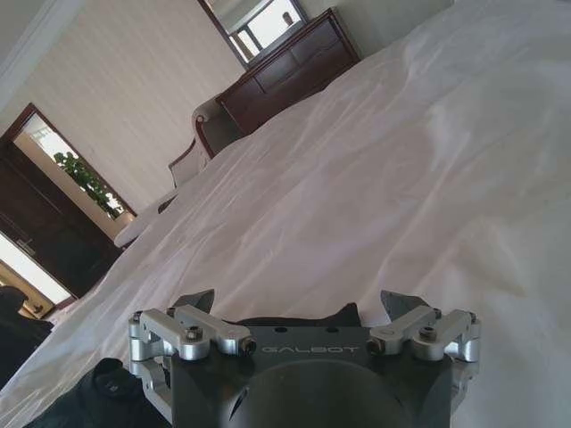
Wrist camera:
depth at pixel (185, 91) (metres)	3.50
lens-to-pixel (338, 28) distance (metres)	2.50
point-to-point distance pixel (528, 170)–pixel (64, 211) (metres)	5.31
